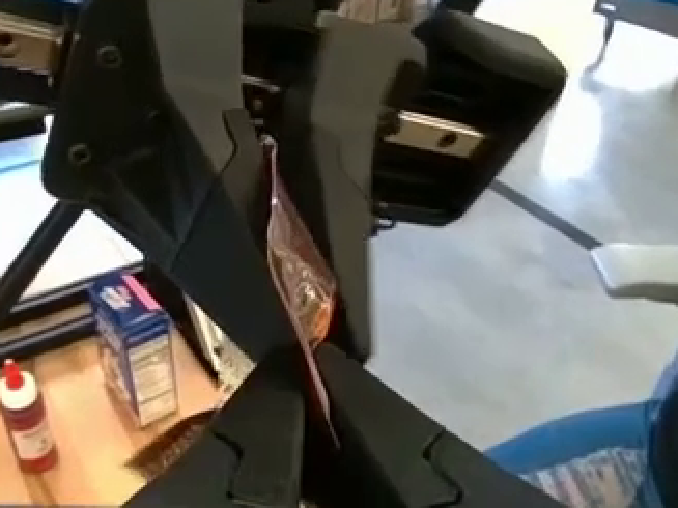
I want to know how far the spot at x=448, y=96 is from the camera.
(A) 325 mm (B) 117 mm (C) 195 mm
(C)
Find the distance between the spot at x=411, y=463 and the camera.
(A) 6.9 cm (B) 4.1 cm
(A)
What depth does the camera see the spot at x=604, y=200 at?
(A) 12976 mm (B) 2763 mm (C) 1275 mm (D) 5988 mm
(B)
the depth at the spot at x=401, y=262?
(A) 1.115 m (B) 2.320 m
(B)
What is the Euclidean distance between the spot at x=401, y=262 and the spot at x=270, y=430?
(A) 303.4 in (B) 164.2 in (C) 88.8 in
(C)
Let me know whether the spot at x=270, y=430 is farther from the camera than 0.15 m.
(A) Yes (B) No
(B)
